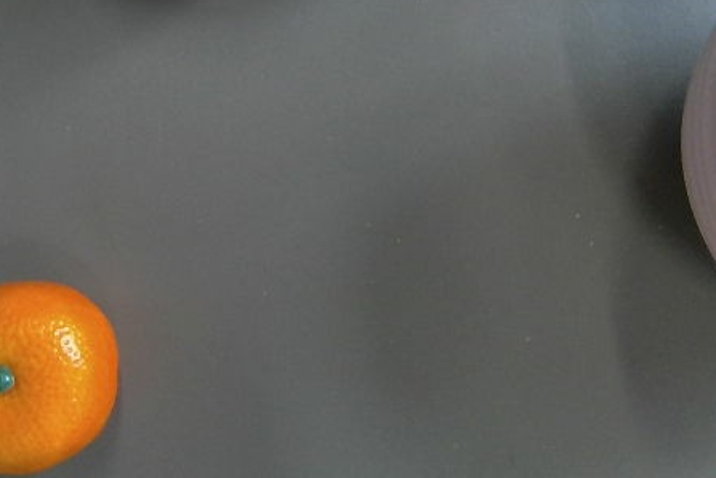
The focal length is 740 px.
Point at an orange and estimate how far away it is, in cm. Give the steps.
Location: (18, 368)
Edge pixels: (19, 283), (19, 473)
Size in the image = 473 - 283 = 190 px
Real size ≈ 6.7 cm
Distance from the camera = focal length × real size / size in the image = 740 × 6.7 / 190 = 26.1 cm
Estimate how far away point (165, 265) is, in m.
0.32
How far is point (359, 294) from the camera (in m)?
0.32
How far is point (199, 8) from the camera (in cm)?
34.0
